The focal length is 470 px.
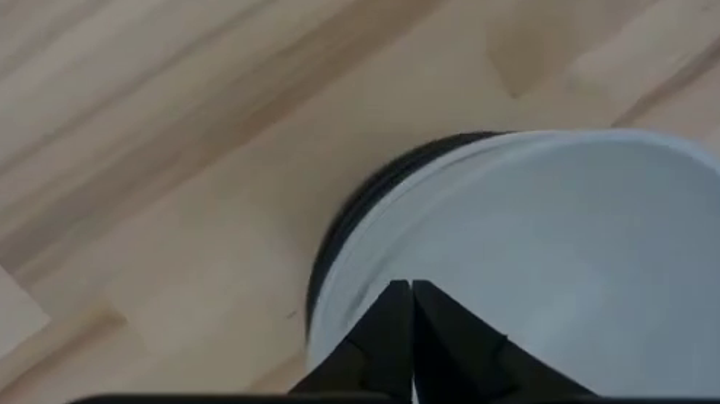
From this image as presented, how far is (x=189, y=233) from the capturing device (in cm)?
24.5

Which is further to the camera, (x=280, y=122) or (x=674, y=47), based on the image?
(x=674, y=47)

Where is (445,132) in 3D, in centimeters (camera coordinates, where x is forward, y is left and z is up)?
(26.6, -4.8, 3.8)

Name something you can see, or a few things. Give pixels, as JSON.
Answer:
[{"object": "top white bowl", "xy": [585, 250]}]

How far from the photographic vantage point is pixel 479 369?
6.3 centimetres

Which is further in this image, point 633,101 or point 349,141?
point 633,101

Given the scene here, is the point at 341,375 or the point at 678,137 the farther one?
the point at 678,137

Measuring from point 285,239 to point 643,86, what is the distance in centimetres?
23.6

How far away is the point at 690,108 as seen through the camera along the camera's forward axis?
0.299 metres

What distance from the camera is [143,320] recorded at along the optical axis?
0.807 ft

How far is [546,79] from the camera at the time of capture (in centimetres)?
27.4

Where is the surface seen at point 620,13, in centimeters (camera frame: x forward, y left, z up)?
(27.8, -15.3, 11.1)

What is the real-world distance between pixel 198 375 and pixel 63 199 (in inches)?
4.50

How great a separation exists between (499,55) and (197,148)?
0.171 meters

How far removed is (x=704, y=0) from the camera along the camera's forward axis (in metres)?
0.289

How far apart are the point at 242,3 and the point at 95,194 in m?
0.117

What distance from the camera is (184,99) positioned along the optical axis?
0.235m

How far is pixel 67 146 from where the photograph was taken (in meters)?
0.227
